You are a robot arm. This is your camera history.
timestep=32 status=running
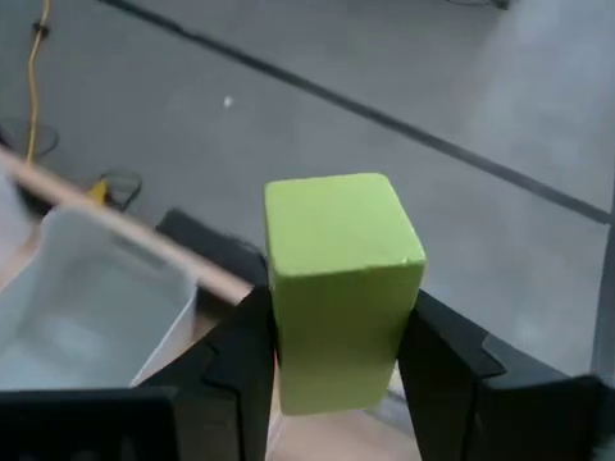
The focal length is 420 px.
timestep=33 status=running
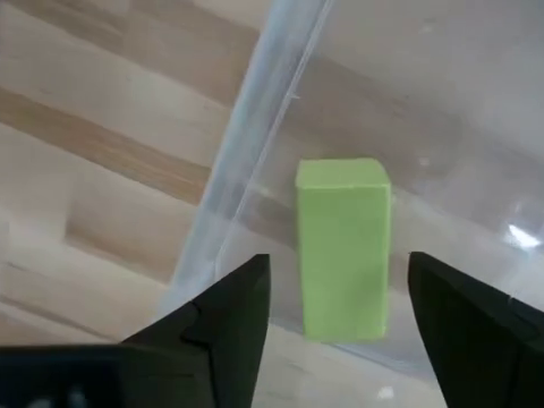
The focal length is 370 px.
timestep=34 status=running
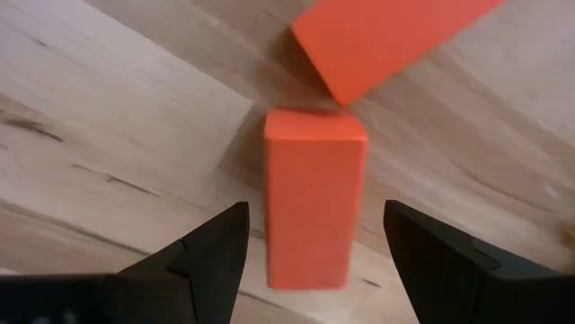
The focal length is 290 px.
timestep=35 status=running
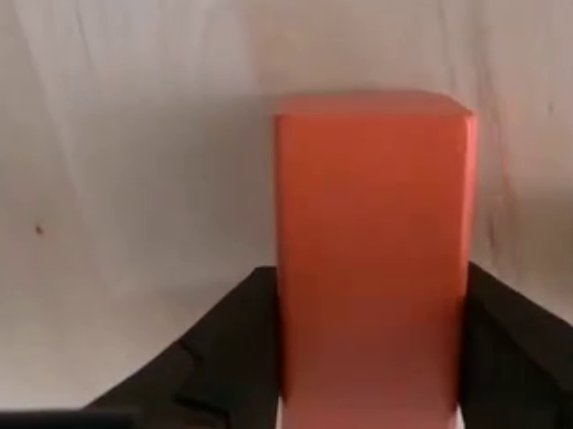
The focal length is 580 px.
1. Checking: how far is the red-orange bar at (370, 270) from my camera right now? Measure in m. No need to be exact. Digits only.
0.1
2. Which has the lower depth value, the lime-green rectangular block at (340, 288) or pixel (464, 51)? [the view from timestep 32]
lime-green rectangular block at (340, 288)
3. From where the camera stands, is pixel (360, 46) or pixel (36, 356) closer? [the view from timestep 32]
pixel (36, 356)
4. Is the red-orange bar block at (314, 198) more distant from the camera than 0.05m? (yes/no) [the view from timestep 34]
yes
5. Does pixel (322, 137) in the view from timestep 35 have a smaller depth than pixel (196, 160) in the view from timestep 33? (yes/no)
yes
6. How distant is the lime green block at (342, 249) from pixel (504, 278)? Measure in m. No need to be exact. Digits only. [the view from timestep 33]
0.1
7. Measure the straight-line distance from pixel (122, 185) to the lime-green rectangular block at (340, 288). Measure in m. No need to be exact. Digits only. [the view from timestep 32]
1.6
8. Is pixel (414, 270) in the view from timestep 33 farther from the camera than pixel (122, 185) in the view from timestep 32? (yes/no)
no
